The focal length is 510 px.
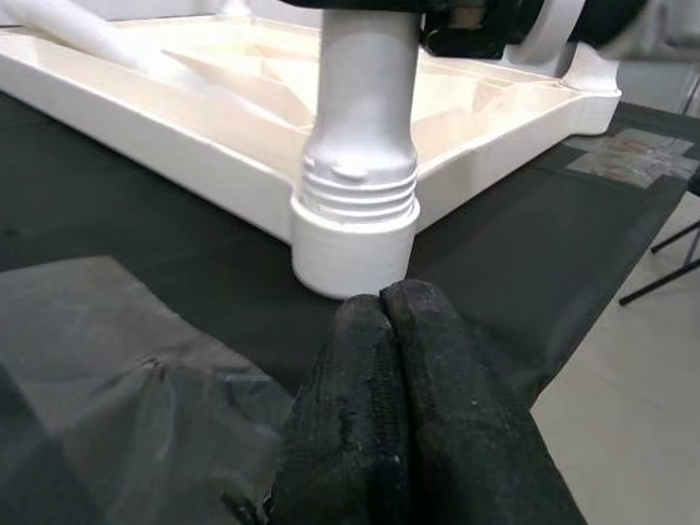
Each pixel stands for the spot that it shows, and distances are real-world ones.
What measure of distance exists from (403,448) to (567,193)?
324mm

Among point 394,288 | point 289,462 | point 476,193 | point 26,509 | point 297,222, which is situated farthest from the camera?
point 476,193

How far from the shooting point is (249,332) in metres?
0.195

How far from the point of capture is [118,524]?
0.132 meters

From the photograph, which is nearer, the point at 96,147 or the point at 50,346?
the point at 50,346

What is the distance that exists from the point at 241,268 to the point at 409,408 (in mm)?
175

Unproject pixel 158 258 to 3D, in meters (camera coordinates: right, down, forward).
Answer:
(-0.088, -0.002, 0.233)

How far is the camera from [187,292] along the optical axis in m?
0.213

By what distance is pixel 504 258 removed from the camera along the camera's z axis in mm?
267

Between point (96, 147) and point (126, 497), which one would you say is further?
point (96, 147)

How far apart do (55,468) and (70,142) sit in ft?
0.845

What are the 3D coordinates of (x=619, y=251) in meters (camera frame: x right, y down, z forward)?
(0.152, -0.006, 0.283)

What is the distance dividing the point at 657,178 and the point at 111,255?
15.11 inches

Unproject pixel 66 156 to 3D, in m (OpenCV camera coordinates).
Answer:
(-0.178, -0.067, 0.318)

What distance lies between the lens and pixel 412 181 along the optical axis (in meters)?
0.197

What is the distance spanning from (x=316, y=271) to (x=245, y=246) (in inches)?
2.04

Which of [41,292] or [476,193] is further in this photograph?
[476,193]

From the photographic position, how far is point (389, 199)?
0.629ft

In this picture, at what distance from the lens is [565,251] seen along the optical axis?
27.8cm

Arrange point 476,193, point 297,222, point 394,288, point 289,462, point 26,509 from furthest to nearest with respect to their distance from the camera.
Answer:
1. point 476,193
2. point 297,222
3. point 26,509
4. point 394,288
5. point 289,462

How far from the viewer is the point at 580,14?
0.549 ft

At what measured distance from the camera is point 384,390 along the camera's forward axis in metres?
0.067

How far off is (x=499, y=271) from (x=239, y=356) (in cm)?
13.8
